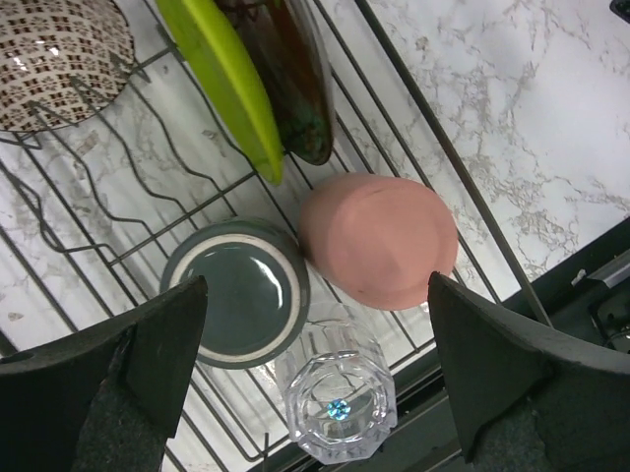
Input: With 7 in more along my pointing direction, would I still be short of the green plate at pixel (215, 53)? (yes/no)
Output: No.
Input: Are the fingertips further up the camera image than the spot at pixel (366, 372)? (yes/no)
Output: Yes.
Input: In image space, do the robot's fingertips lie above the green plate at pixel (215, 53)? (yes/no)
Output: No.
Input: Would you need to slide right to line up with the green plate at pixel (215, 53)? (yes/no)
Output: No.
